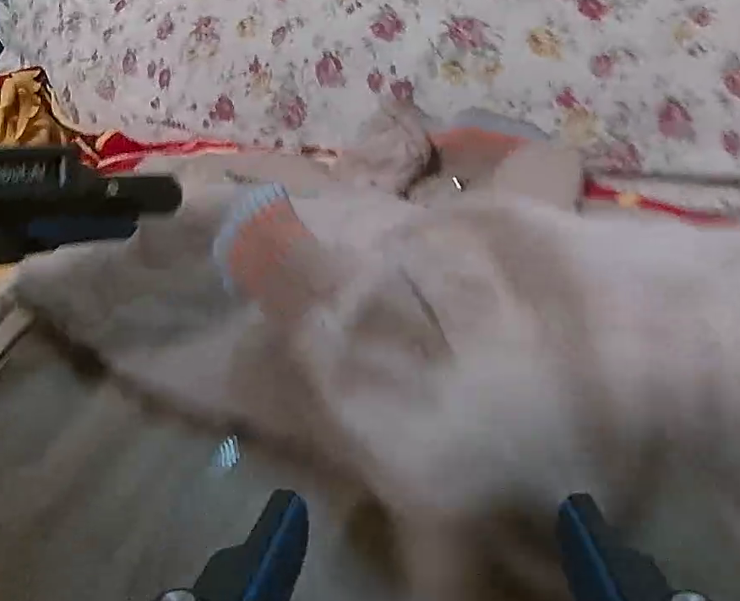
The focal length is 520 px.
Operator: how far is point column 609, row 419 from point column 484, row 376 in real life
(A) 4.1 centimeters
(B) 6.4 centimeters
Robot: A
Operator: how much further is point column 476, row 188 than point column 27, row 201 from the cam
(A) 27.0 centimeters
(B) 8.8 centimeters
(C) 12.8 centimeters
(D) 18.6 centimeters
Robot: D
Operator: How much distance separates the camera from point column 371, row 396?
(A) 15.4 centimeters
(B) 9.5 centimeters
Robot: A
